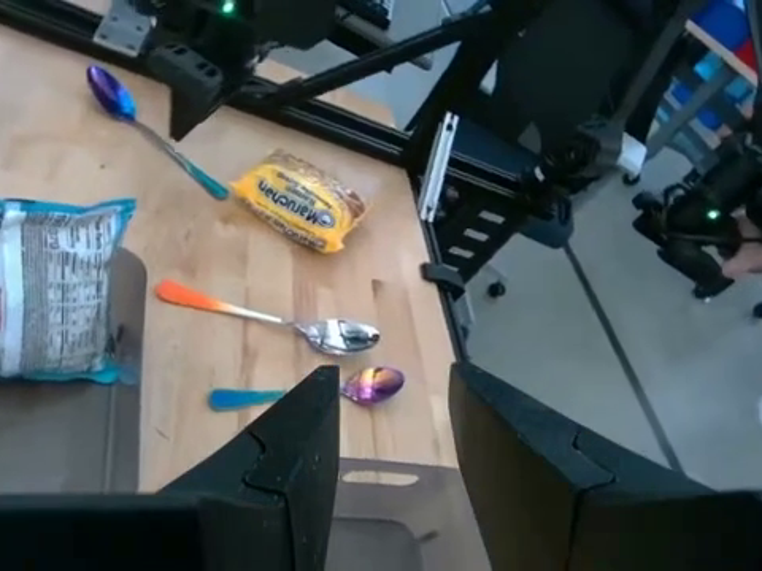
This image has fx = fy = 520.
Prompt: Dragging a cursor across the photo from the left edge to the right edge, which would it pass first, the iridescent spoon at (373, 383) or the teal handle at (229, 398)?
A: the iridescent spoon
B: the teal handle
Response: B

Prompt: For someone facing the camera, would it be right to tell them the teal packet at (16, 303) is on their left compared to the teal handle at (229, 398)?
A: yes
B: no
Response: B

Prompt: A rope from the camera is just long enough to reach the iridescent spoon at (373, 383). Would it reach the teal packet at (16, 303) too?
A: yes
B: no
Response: A

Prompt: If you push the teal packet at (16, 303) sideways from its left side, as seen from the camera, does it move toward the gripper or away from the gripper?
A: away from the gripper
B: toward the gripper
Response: B

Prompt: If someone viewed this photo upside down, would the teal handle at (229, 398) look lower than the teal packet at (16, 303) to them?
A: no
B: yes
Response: A

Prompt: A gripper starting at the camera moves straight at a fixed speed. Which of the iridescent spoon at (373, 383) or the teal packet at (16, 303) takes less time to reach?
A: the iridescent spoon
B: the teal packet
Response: B

